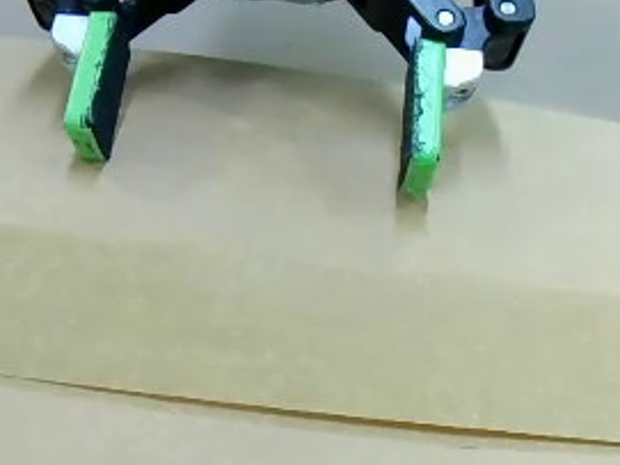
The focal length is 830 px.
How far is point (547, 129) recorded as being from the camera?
26.7 cm

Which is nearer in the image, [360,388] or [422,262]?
[360,388]

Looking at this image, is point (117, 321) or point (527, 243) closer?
point (117, 321)

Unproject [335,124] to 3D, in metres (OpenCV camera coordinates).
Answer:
(0.008, -0.033, 0.254)

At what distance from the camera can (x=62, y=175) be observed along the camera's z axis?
0.733 ft

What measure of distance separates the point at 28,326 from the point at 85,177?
2.18 inches

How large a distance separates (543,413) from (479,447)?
1.9 centimetres

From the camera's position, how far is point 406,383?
180 mm

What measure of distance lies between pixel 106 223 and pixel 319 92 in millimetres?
90

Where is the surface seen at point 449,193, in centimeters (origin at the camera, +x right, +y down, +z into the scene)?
(4.0, -1.1, 23.4)

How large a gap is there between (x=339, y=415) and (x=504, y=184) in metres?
0.101

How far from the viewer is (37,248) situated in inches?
7.89

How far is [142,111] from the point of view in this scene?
250 mm

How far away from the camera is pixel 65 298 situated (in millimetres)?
189

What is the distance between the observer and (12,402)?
0.542 feet

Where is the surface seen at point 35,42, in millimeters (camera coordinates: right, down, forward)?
(-95, -68, 276)

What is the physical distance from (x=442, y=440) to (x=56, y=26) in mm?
154

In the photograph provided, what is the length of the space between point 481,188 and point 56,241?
0.119 meters

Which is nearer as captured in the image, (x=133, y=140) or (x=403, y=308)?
(x=403, y=308)

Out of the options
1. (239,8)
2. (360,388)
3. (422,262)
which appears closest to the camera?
(360,388)

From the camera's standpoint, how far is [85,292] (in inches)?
7.55

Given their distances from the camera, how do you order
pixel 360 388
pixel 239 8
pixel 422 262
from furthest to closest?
1. pixel 239 8
2. pixel 422 262
3. pixel 360 388

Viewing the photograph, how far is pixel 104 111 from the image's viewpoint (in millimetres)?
224
